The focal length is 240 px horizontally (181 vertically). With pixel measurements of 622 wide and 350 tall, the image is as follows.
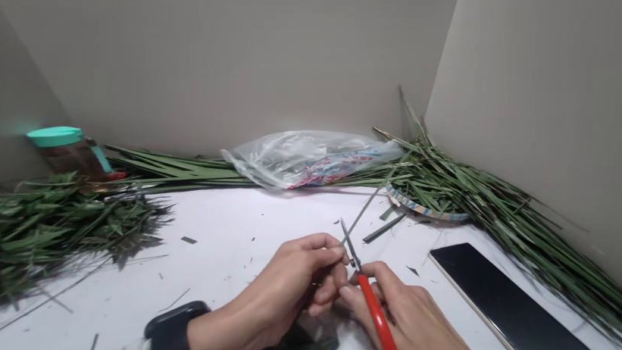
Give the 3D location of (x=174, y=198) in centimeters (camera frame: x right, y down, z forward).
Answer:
(-27.1, 5.7, 53.1)

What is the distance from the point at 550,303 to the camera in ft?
0.969

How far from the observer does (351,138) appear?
56.9cm

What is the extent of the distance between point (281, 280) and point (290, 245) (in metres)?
0.052

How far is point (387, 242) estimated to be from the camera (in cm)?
39.6

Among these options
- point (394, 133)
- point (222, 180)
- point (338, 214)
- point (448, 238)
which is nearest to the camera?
point (448, 238)

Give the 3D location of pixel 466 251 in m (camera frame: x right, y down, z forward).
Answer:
(0.234, 0.151, 0.362)

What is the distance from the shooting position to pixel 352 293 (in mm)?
233

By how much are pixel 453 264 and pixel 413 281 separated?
68 mm

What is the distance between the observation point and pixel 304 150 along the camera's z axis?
0.516 metres

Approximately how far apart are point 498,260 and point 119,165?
29.90 inches

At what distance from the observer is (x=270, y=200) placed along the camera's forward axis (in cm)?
51.5

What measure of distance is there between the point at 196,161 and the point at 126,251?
0.836 feet

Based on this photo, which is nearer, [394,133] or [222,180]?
[222,180]

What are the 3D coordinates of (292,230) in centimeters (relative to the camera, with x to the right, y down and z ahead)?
(-2.9, 11.9, 43.2)

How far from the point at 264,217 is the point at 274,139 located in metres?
0.191

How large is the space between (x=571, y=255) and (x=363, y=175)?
1.112ft

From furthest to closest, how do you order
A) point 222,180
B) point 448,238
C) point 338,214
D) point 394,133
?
point 394,133
point 222,180
point 338,214
point 448,238

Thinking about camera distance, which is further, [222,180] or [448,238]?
[222,180]

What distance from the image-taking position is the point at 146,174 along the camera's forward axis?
57.7 centimetres

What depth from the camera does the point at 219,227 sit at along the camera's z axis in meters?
0.450

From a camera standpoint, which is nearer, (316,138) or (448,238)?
(448,238)

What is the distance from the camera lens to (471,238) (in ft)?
1.278
